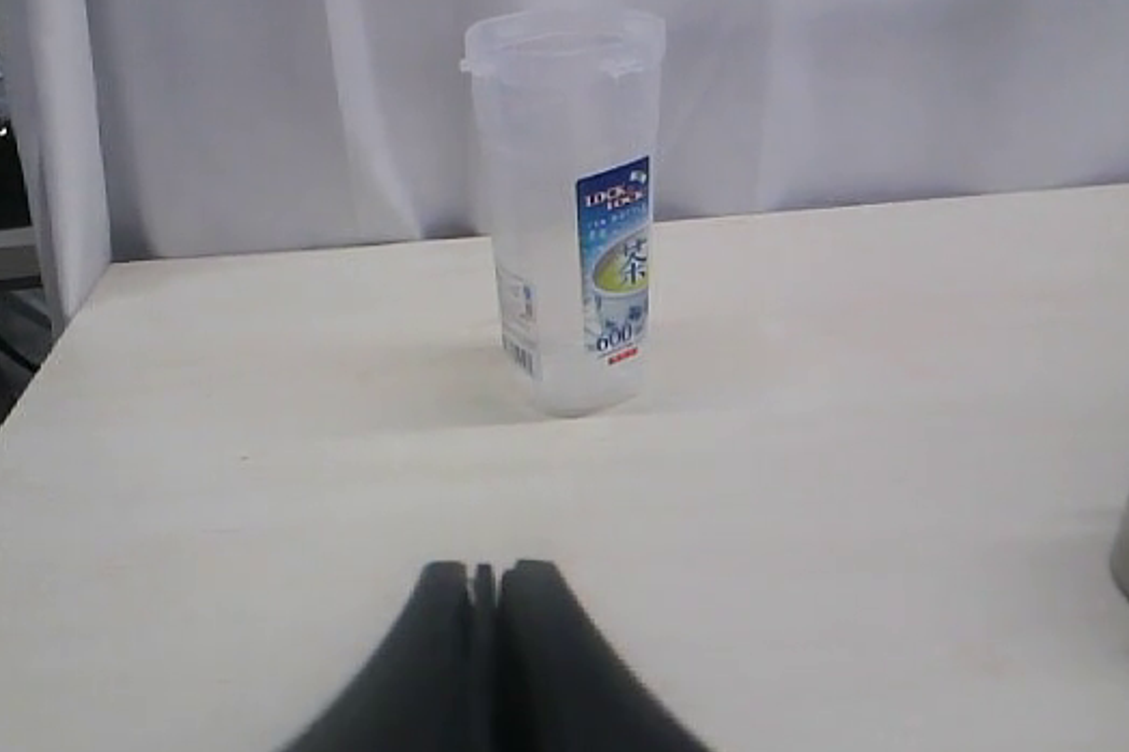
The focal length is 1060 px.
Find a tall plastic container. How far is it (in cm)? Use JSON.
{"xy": [567, 80], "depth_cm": 40.8}
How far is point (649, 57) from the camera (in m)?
0.42
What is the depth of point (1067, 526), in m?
0.41
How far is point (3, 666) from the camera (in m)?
0.39
